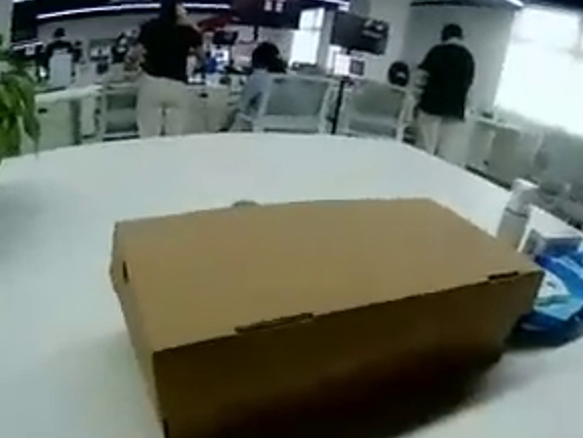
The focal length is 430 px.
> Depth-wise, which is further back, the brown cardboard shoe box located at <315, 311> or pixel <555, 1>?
Pixel <555, 1>
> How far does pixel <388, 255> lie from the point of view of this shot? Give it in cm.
27.4cm
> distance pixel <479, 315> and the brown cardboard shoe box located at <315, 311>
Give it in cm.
13.8cm
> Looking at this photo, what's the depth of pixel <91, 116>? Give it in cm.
289.2cm
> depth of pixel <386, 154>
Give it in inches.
42.8in
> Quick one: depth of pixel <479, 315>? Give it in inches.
10.7in
